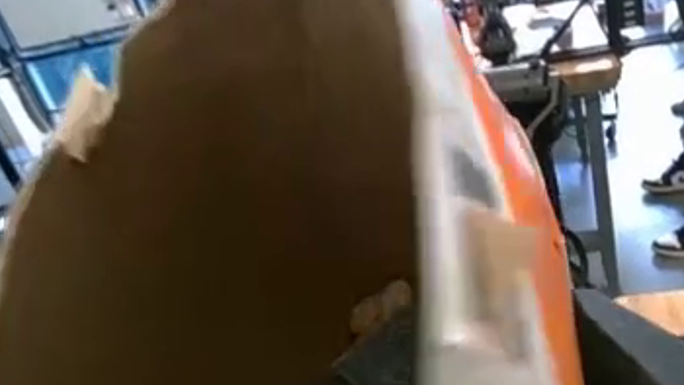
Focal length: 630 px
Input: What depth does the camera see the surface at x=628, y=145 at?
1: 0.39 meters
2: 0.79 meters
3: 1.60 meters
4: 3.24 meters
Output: 4
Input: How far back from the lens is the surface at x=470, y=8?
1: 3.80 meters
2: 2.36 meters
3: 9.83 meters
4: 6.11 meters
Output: 2
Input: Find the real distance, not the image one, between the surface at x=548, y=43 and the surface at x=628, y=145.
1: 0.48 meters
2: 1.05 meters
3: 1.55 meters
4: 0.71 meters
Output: 3
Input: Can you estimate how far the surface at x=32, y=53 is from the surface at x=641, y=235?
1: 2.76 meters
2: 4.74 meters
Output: 2
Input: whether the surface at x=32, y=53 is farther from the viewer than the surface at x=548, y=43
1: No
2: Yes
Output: 2
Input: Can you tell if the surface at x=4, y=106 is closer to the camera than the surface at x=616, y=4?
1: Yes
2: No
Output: 2
